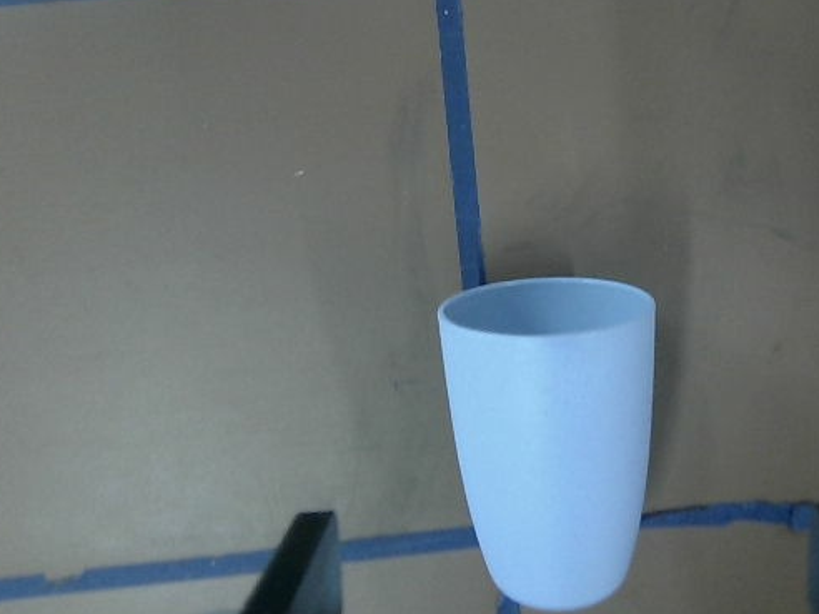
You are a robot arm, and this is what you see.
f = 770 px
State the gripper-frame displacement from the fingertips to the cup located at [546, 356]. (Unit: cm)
left by 0.2 centimeters, up by 1.5 centimeters and forward by 8.5 centimeters
